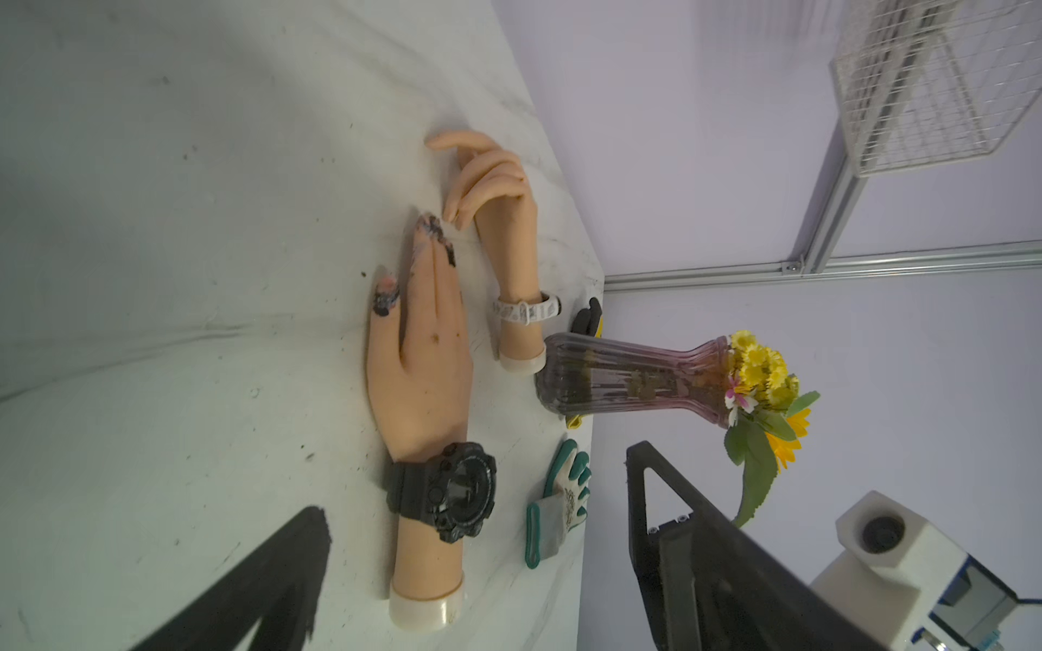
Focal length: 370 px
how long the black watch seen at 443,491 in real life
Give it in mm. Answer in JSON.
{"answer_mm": 67}
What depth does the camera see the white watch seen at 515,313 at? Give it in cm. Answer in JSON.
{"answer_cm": 33.1}
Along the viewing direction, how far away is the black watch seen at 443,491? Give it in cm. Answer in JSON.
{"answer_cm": 21.4}
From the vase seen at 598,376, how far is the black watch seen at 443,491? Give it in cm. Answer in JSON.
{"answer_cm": 28.9}
